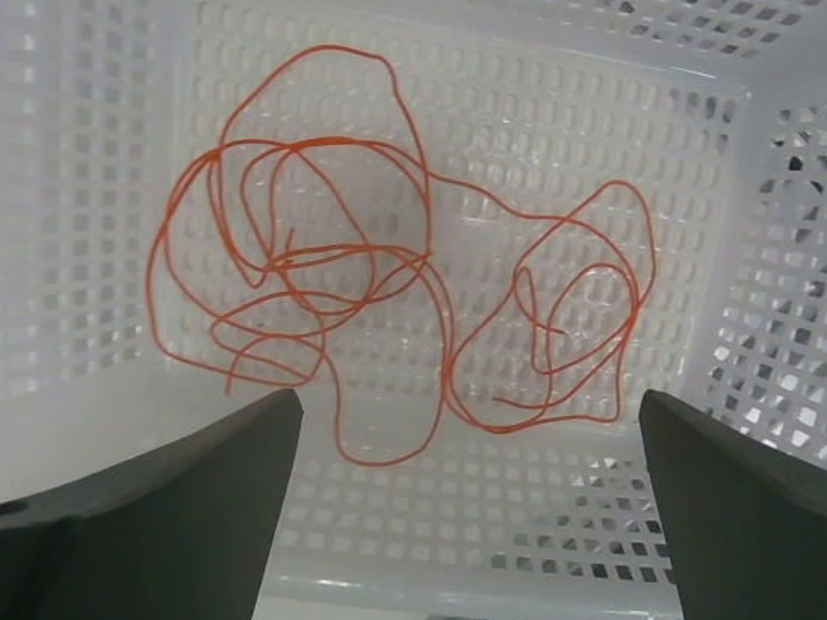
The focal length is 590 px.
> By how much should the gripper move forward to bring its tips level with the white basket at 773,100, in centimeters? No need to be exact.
Close to 18 centimeters.
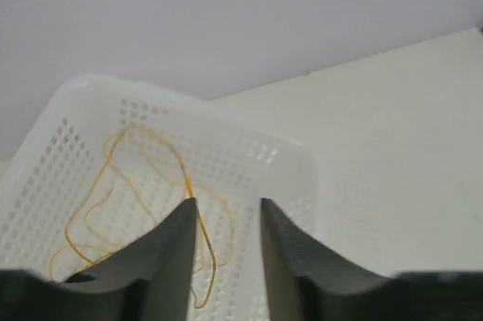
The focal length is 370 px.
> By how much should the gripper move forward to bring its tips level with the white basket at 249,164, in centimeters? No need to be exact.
Close to 17 centimeters.
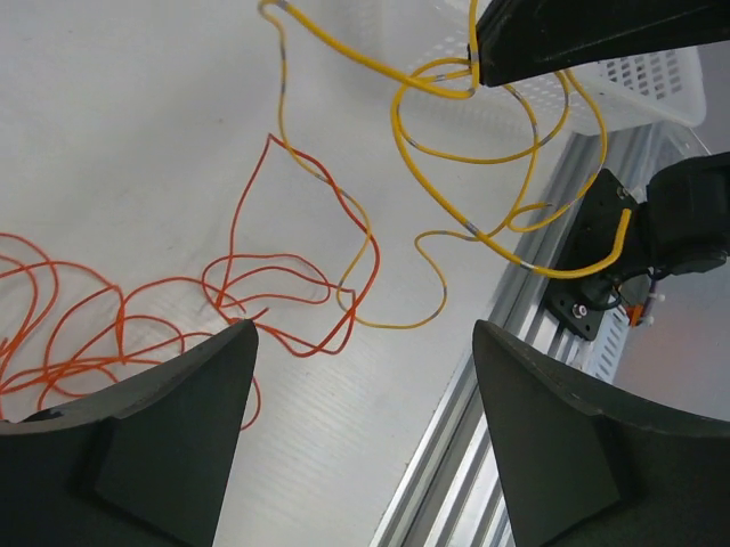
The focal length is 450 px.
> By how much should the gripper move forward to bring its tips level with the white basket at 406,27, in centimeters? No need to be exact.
Close to 31 centimeters.
